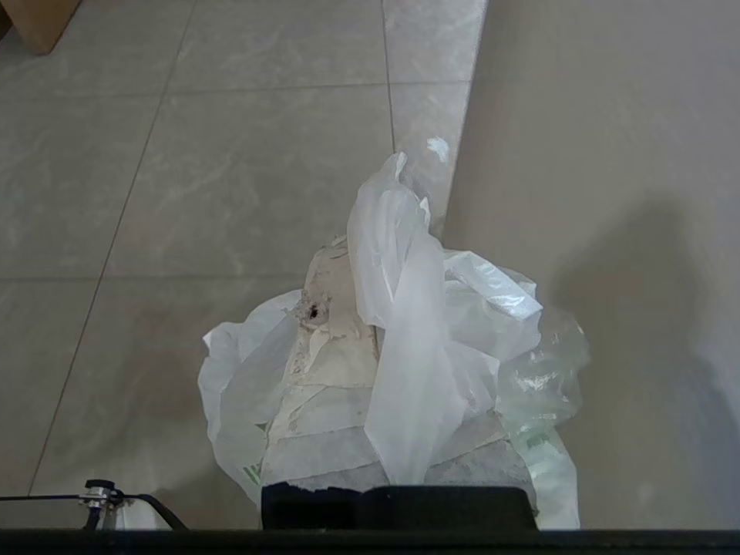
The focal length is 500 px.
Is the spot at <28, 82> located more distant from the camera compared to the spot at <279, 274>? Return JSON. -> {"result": true}
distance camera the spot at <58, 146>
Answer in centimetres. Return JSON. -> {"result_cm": 117.7}
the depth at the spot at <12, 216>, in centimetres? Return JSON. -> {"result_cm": 104.1}
